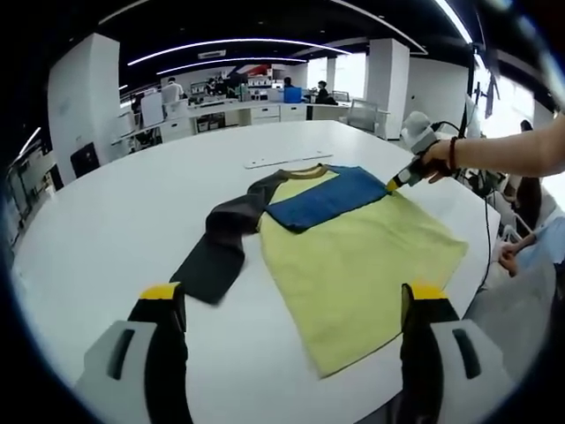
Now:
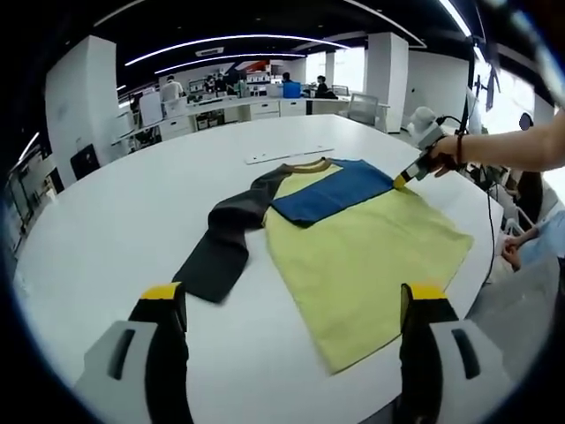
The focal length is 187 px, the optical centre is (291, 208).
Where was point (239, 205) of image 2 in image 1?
[236, 209]
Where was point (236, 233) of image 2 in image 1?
[233, 236]
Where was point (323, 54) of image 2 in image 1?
[325, 59]
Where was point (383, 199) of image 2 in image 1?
[378, 205]
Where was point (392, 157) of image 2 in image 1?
[389, 164]
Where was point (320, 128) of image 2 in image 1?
[319, 134]
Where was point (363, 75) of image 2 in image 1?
[364, 81]
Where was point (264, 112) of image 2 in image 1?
[264, 116]
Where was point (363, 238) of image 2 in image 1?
[357, 245]
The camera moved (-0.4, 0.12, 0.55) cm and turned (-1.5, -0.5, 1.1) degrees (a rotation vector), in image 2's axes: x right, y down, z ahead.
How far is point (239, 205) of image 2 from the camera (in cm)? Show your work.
In image 1: (236, 209)
Lens distortion: small
With the camera's turn undone = (236, 209) rotated by (1.5, 0.5, -1.1) degrees = (238, 205)
Parallax in x = 238 - 239 = -1 px, too small to triangulate
Estimated depth ~ 30.3 cm
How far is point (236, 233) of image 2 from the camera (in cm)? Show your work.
In image 1: (233, 236)
Lens distortion: small
With the camera's turn undone = (233, 236) rotated by (1.5, 0.5, -1.1) degrees = (235, 232)
Parallax in x = 235 - 236 = -1 px, too small to triangulate
Estimated depth ~ 28.3 cm
